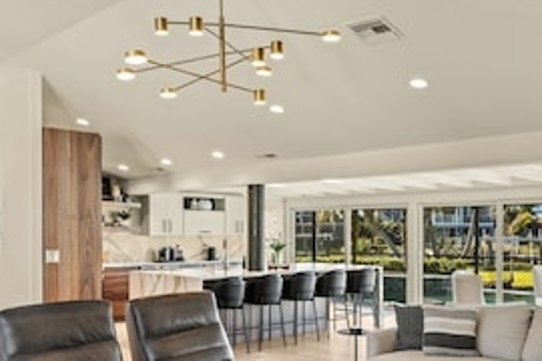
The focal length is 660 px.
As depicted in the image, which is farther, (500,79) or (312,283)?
(312,283)

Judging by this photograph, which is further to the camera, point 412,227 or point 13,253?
point 412,227

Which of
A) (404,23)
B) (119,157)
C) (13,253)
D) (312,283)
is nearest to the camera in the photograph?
(404,23)

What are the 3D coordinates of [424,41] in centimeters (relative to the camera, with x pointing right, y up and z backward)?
(125, 111, -541)

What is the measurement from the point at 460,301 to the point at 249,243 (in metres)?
3.28

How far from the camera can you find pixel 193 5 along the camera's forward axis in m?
5.73

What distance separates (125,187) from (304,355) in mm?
5660

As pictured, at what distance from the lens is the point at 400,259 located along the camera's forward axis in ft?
38.9

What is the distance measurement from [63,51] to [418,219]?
6.70 m

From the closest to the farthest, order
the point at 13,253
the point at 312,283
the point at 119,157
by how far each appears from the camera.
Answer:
the point at 13,253, the point at 312,283, the point at 119,157

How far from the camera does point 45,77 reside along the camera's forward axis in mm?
8268

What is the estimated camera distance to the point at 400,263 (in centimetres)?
1183

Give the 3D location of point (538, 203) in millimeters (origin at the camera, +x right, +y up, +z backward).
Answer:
(4144, -369, -10006)

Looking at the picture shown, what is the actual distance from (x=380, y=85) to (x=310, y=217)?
7.50 meters

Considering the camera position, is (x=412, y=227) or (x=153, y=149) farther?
(x=412, y=227)

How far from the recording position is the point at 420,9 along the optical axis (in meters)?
5.01

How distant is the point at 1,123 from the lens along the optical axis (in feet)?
24.3

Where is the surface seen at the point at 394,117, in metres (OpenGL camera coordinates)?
(1.29, 0.64, -6.86)

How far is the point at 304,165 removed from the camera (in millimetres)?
8869

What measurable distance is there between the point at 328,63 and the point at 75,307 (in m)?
3.22

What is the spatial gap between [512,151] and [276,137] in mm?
2857

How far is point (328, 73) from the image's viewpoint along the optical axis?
20.9 ft

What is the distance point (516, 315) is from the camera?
4.76m
